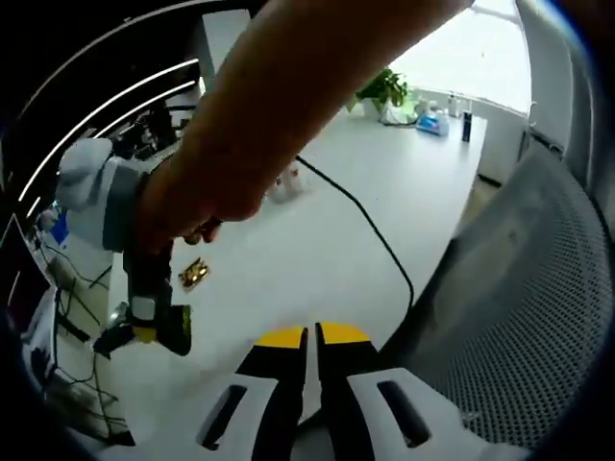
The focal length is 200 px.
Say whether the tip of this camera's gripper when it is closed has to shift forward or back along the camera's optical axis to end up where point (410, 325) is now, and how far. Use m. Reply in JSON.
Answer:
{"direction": "forward", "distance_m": 0.082}

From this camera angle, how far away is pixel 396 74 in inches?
30.39

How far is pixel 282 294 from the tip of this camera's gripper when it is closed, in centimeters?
16.1

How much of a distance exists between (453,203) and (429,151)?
308mm

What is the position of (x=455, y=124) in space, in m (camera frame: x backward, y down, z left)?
(-0.840, -0.611, -0.830)

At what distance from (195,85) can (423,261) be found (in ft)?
20.854

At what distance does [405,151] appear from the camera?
22.66 inches

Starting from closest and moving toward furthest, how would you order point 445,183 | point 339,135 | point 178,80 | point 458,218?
point 458,218 → point 445,183 → point 339,135 → point 178,80

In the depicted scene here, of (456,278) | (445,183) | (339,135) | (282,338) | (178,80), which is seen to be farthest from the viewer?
(178,80)

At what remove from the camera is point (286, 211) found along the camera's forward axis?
1.392 ft

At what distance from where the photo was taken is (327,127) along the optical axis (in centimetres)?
93.6

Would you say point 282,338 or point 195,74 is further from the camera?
point 195,74

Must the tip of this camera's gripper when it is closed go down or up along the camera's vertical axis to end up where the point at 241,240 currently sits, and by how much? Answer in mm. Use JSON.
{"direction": "up", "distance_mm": 31}

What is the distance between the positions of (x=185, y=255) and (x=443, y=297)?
47.0 centimetres

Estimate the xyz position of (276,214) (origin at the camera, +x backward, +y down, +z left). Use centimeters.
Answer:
(-42.4, -3.3, 7.3)

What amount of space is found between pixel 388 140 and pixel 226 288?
0.709 metres

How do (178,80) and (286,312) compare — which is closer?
(286,312)

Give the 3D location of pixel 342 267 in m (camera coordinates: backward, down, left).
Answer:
(-0.293, 0.054, -0.046)

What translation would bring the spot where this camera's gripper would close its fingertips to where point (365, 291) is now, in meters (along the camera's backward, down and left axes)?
(-0.132, 0.031, -0.075)

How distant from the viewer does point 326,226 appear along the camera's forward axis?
36.8 centimetres

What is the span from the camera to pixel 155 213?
0.315ft

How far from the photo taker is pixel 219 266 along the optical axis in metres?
0.336

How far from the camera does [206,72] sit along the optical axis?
77.78 inches

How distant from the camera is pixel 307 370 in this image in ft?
0.624

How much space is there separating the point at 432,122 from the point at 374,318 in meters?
0.844

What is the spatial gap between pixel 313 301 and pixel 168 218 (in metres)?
0.209

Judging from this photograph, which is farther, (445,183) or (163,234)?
(445,183)
